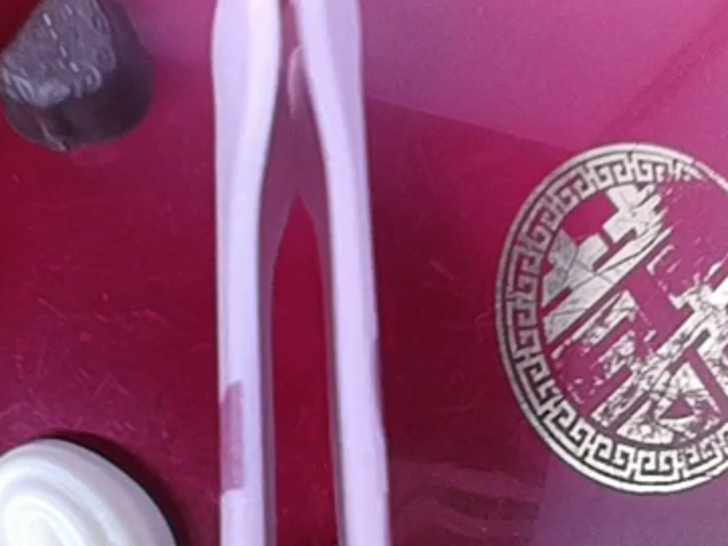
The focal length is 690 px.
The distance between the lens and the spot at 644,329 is 0.13 metres.
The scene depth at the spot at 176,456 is 0.11 metres.
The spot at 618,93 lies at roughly 0.14 metres from the camera.
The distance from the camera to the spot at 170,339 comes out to 0.12 metres.
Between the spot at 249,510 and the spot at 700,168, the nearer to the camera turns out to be the spot at 249,510.
